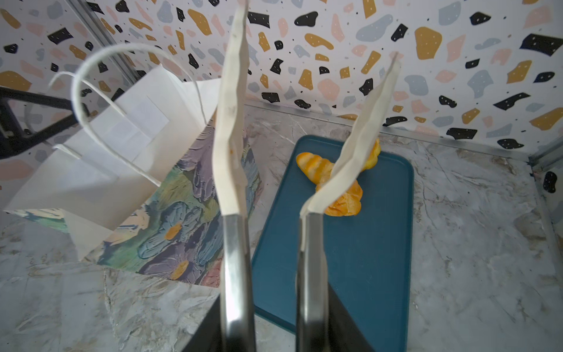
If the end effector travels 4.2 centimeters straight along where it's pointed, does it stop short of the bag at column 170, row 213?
Yes
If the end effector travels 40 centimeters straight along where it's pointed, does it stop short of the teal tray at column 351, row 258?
No
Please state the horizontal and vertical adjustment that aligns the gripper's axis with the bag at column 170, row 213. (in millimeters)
Left by 99 millimeters, down by 28 millimeters
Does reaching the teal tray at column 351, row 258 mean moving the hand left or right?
Right
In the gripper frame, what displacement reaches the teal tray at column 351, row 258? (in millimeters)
Right by 140 millimeters, down by 207 millimeters, forward by 197 millimeters
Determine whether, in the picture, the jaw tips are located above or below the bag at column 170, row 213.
Below
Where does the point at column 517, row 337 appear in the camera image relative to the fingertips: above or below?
Below
